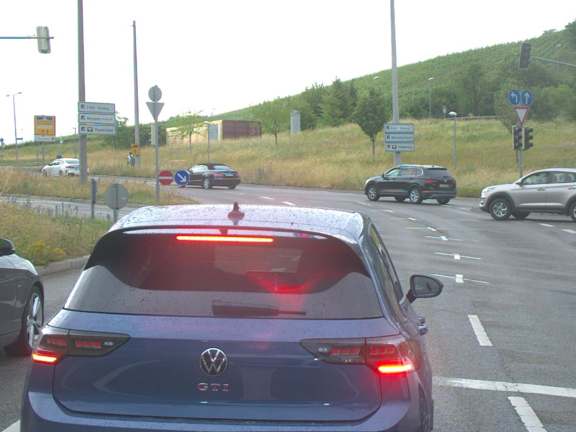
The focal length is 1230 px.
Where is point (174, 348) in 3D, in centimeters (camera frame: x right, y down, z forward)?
(-43, 50, 470)

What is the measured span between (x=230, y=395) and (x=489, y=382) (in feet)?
19.6

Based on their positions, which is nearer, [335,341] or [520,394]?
[335,341]

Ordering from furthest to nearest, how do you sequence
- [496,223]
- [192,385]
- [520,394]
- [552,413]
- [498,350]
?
[496,223] > [498,350] > [520,394] > [552,413] > [192,385]

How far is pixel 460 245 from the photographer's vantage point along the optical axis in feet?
93.0

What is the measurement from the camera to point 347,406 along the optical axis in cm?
467

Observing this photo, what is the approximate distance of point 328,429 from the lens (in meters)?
4.67

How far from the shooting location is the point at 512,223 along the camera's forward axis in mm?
36438

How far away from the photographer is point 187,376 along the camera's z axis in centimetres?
470

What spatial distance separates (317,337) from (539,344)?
8780 mm

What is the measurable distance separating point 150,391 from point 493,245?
24348 millimetres

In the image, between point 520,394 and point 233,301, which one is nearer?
point 233,301

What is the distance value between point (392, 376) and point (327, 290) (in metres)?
0.42

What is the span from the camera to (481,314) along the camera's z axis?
15823mm

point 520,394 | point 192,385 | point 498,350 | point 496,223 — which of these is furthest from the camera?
point 496,223

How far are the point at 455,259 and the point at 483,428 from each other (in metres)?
16.7

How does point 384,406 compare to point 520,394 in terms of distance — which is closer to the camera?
point 384,406

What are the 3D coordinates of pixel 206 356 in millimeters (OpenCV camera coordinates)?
(-312, 534, 4707)

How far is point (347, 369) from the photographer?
466 cm

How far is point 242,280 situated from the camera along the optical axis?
479 cm

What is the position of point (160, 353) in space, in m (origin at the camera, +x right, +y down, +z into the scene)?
(-0.48, 0.52, 4.69)

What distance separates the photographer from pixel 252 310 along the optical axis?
4.83 meters

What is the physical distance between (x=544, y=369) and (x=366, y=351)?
6815 mm
